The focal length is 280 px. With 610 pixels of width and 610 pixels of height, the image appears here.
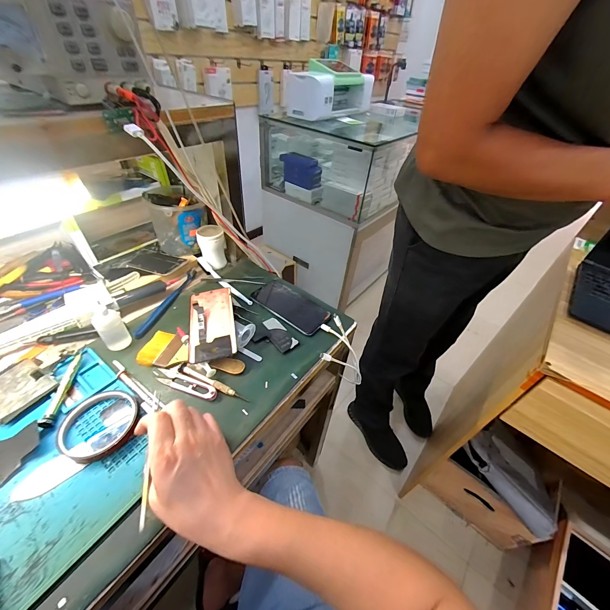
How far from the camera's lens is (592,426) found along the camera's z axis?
1.513 feet

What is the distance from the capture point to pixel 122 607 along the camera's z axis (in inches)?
13.09

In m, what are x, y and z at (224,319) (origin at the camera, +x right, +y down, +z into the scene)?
(-0.133, 0.024, 0.458)

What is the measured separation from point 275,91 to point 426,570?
199.0cm

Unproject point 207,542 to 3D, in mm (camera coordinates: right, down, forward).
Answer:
(-88, 214, 250)

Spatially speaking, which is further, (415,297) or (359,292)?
(359,292)

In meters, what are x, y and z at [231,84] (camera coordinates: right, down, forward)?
(-0.357, -1.075, 1.354)

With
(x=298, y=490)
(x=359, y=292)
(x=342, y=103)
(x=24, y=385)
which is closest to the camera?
(x=24, y=385)

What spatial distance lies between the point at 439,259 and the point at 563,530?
861 millimetres

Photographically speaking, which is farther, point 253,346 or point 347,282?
point 347,282

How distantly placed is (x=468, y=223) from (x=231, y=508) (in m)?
0.586

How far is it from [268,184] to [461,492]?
1352 millimetres

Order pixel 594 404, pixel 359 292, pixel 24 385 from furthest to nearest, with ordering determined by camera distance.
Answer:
pixel 359 292 > pixel 594 404 > pixel 24 385

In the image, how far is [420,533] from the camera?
0.884 m

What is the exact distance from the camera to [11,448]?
320mm

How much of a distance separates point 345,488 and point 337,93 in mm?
1569

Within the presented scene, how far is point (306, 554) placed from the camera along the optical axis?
26.2cm

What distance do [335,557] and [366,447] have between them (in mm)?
893

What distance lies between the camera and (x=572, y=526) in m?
0.775

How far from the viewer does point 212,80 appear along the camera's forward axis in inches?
50.24

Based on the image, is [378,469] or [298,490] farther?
[378,469]

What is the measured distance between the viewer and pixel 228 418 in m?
0.369

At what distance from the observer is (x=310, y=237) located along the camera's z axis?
130.0cm
